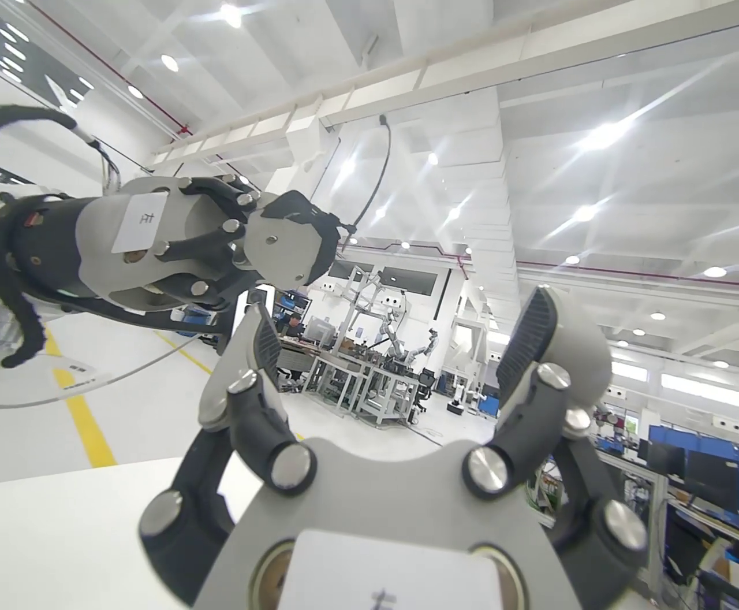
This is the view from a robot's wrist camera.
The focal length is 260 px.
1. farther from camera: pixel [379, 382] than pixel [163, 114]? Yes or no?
no
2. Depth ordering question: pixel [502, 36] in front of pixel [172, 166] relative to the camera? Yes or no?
yes
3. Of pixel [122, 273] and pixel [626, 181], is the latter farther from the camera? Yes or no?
yes
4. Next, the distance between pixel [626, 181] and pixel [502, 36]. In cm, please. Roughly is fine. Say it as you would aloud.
two hundred seventy-four centimetres
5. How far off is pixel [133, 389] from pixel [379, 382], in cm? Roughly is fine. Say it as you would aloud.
two hundred seventy-seven centimetres
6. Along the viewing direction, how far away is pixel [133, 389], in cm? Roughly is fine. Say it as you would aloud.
two hundred twenty-two centimetres
